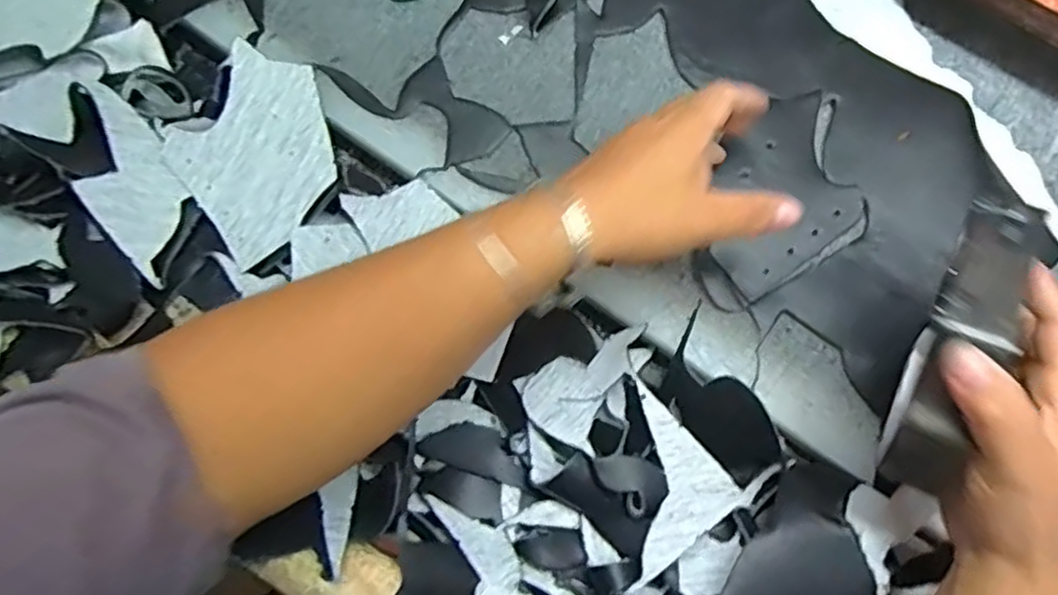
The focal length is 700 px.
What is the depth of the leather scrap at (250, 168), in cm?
45.1
